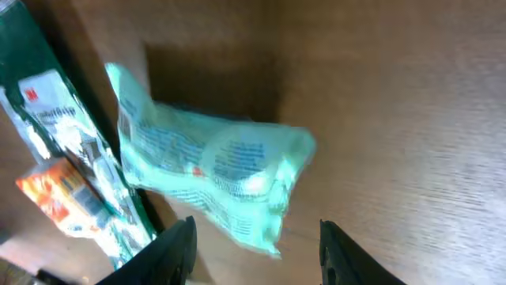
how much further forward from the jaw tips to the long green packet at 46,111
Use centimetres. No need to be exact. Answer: 11
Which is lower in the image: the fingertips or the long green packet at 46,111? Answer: the fingertips
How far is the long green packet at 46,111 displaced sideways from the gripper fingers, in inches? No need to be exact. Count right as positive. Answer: -6
